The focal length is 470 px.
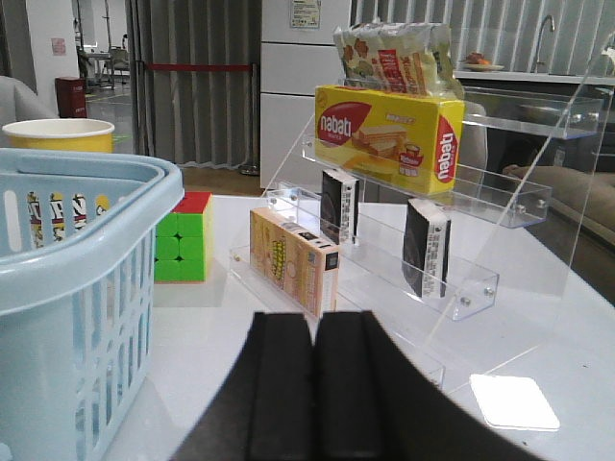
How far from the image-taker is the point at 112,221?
25.2 cm

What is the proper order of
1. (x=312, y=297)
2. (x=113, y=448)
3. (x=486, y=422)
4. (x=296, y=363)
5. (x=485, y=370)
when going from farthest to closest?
1. (x=312, y=297)
2. (x=485, y=370)
3. (x=486, y=422)
4. (x=113, y=448)
5. (x=296, y=363)

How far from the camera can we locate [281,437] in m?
0.07

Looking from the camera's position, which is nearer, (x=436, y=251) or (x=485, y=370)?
(x=436, y=251)

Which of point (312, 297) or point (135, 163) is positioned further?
point (312, 297)

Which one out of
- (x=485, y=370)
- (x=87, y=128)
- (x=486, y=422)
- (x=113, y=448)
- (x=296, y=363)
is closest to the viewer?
(x=296, y=363)

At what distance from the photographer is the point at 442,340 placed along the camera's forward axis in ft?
1.61

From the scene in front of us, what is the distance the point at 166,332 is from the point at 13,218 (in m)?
0.17

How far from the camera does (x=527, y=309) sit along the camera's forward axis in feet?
1.84

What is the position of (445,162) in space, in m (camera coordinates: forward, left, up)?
(0.463, -0.137, 0.055)

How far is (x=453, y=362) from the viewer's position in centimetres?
45.5

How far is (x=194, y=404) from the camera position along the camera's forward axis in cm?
38.5

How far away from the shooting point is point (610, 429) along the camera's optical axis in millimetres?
379

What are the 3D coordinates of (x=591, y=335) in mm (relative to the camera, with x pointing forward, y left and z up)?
(512, -308, -125)

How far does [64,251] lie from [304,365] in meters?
0.16

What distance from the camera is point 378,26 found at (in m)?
0.53

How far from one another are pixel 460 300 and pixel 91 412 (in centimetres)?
27.5

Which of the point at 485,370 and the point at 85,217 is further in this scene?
the point at 485,370

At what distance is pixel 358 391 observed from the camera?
8.7 cm

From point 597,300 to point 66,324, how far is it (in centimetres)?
59.9

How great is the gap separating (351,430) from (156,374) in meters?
0.38

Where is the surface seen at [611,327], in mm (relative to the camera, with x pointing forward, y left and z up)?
(532, -343, -120)

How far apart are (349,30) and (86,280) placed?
0.44 meters
